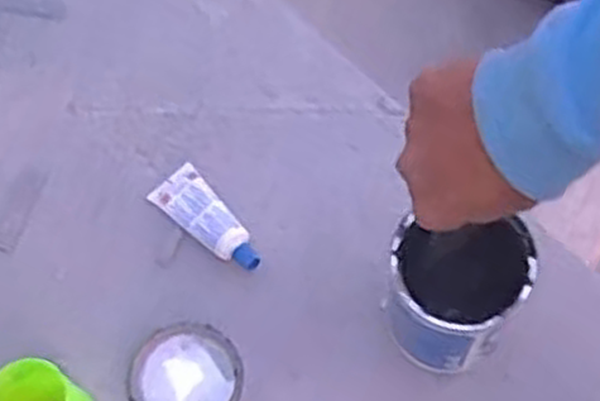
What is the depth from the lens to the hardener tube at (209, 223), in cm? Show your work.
Opposite edges: (170, 175), (251, 270)
Real size parallel to the image plane ≈ 10.2 cm
Size in pixels = √((251 - 170)² + (270 - 175)²) = 125 px
Focal length ≈ 890 px
Depth = focal length · real size / size in pixels = 890 · 10.2 / 125 = 72.6 cm
